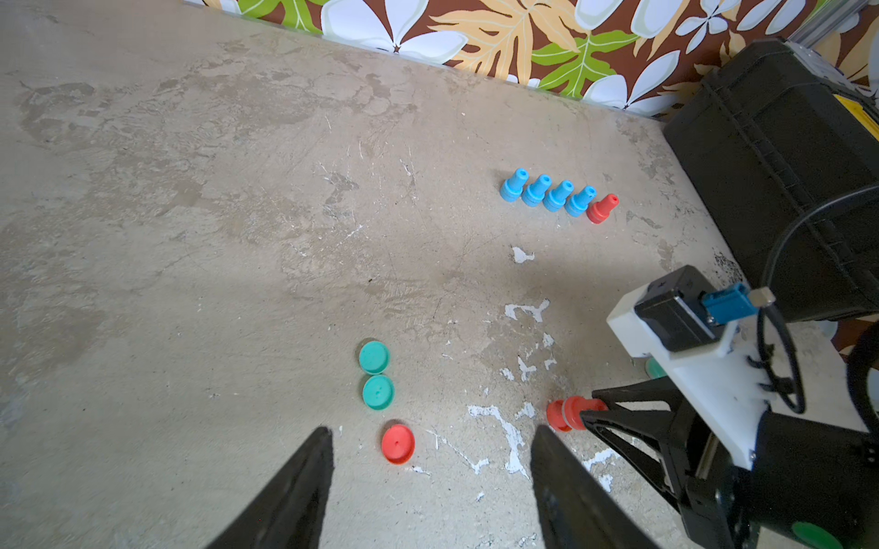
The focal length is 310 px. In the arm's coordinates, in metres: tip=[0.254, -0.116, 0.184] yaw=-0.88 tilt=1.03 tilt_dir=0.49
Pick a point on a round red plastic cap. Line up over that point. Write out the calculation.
Round red plastic cap: at (398, 441)
Going straight down, the gripper lands at: (368, 454)
Gap right in the picture ≈ 0.023 m
Gap up in the picture ≈ 0.009 m
Picture right, in the arm's axes = (cos(yaw), sin(yaw)) = (cos(-0.88), sin(-0.88)) = (0.637, -0.771)
Picture up, in the arm's axes = (-sin(yaw), cos(yaw)) = (0.771, 0.637)
Move = gap right * picture right + gap up * picture up = 0.023 * (0.637, -0.771) + 0.009 * (0.771, 0.637) = (0.022, -0.012) m
Goal = tip + move = (0.254, -0.116) + (0.022, -0.012) = (0.276, -0.128) m
Distance to move = sqrt(0.022^2 + (-0.012)^2) = 0.025 m
Already lined up (within 0.02 m)? 0.025 >= 0.02, so no
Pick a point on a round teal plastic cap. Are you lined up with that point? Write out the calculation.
Round teal plastic cap: at (380, 385)
Going straight down, the gripper lands at: (368, 454)
Gap right in the picture ≈ 0.005 m
Gap up in the picture ≈ 0.048 m
Picture right, in the arm's axes = (cos(yaw), sin(yaw)) = (cos(-0.88), sin(-0.88)) = (0.637, -0.771)
Picture up, in the arm's axes = (-sin(yaw), cos(yaw)) = (0.771, 0.637)
Move = gap right * picture right + gap up * picture up = 0.005 * (0.637, -0.771) + 0.048 * (0.771, 0.637) = (0.040, 0.027) m
Goal = tip + move = (0.254, -0.116) + (0.040, 0.027) = (0.294, -0.089) m
Distance to move = sqrt(0.040^2 + 0.027^2) = 0.048 m
Lined up (within 0.02 m)? 0.048 >= 0.02, so no
